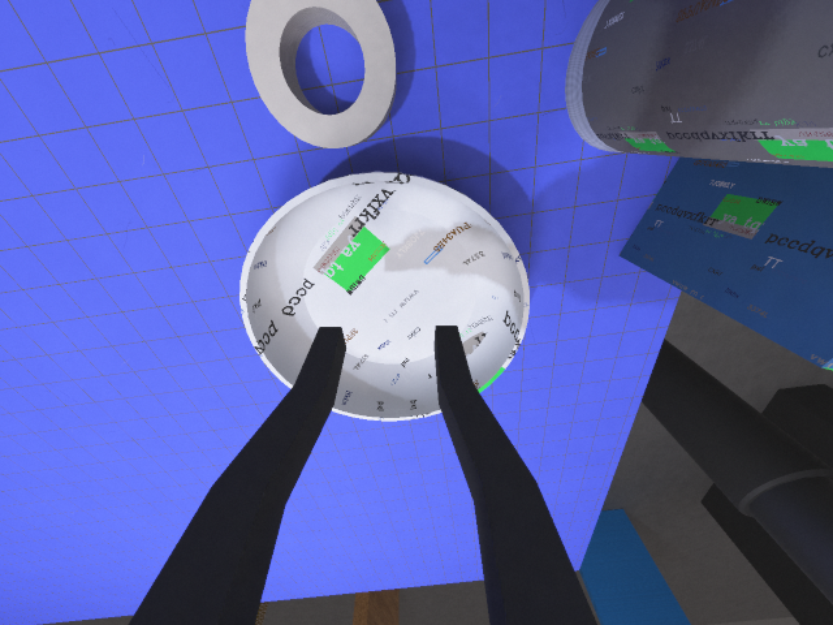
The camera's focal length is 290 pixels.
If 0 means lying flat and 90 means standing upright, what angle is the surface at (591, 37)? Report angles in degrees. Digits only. 89
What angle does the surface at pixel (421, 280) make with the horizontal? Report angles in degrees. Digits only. 0
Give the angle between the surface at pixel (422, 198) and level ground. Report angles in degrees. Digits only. 48
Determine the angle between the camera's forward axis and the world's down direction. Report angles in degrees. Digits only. 31
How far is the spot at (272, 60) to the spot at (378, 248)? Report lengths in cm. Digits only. 8.5
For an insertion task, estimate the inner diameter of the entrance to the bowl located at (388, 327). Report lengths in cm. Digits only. 13.8
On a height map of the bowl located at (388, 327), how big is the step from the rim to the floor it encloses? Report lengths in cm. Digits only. 3.2
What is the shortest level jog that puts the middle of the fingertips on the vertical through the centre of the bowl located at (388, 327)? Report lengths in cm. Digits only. 1.1
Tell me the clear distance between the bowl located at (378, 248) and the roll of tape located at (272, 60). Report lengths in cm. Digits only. 1.3
